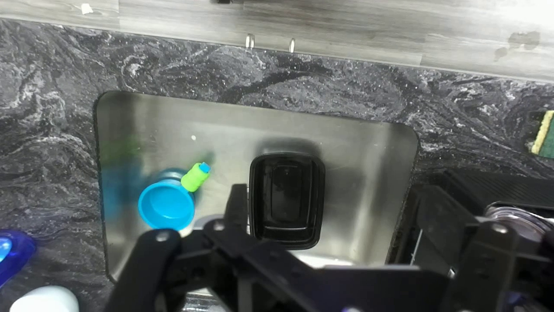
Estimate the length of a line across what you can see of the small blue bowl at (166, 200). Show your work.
Real span ≈ 11.6 cm
Opposite edges: (138, 204), (194, 204)
Apparent span = 194 - 138 = 56 px
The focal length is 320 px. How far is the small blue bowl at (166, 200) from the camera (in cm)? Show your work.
Depth = focal length × real span / apparent span = 320 × 11.6 / 56 = 66.3 cm
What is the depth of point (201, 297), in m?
0.645
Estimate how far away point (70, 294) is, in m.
0.638
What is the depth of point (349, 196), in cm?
69.9
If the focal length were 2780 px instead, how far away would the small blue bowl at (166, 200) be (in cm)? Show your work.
Depth = focal length × real span / apparent span = 2780 × 11.6 / 56 = 575.9 cm
